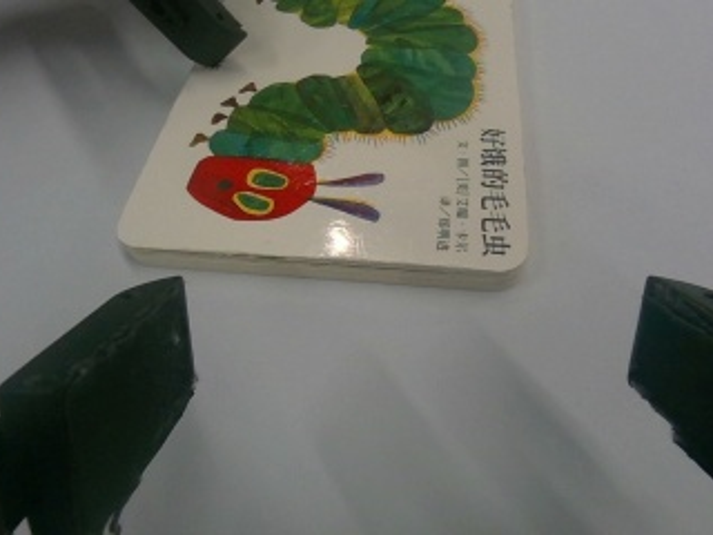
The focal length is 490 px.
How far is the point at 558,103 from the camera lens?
0.189 metres

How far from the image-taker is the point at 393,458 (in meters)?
0.121

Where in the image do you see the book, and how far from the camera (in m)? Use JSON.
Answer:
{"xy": [342, 146], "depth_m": 0.168}

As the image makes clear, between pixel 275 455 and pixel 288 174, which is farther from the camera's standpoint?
pixel 288 174

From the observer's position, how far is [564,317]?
0.137 metres

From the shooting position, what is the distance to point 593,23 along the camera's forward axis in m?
0.217

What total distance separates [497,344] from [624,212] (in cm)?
6.6

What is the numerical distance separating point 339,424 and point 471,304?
5.1 centimetres

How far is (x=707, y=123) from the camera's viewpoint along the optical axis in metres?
0.176

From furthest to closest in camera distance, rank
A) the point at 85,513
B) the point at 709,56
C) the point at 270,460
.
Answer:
the point at 709,56 → the point at 270,460 → the point at 85,513

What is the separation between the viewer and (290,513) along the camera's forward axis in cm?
11.5

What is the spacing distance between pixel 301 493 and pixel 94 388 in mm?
70

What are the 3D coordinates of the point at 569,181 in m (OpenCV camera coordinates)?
(0.074, -0.030, 0.166)

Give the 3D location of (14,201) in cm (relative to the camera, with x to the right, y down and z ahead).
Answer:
(-12.8, -2.5, 18.3)

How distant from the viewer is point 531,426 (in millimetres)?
122

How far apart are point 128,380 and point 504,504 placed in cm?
8.9

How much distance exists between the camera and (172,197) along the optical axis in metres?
0.161

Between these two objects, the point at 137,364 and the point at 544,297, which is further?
the point at 544,297
